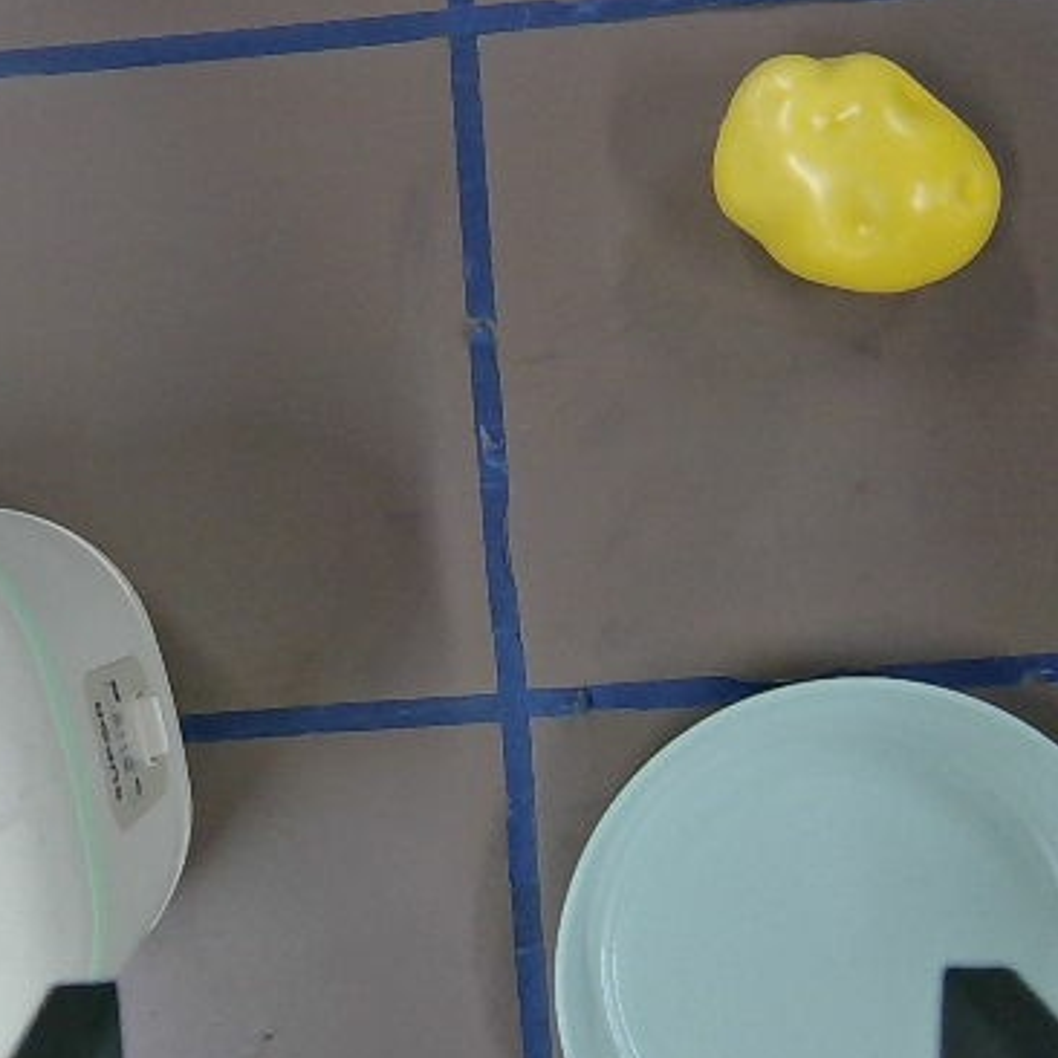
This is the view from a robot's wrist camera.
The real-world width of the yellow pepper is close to 9.1 cm.
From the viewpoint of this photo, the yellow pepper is 41.8 cm away.
